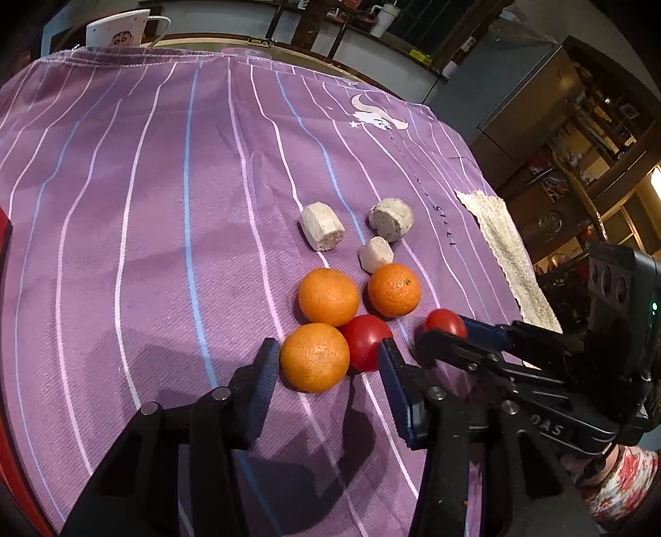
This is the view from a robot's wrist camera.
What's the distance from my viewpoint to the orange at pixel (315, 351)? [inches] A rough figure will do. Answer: about 4 inches
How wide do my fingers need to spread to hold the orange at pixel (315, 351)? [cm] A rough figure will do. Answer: about 3 centimetres
